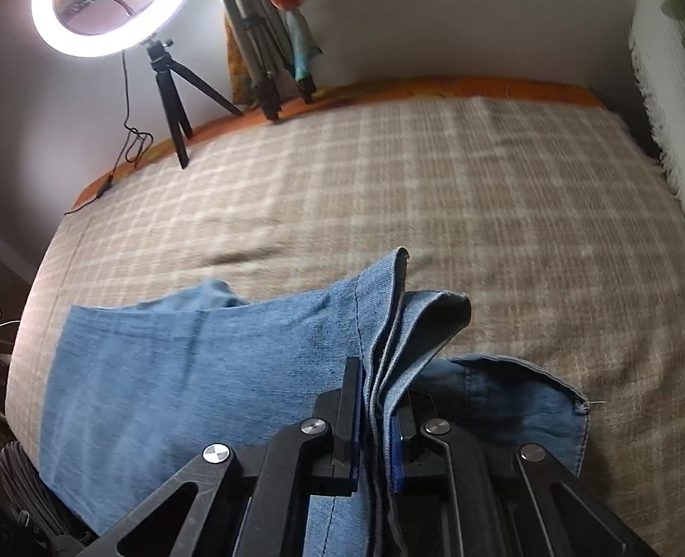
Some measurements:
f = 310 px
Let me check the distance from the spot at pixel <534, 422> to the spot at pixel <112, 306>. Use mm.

approx. 416 millimetres

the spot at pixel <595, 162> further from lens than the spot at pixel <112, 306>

no

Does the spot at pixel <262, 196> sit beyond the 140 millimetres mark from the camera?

yes

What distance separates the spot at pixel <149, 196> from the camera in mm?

approx. 394 millimetres

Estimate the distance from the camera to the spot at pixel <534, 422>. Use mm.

approx. 122 millimetres

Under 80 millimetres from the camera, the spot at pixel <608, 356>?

no

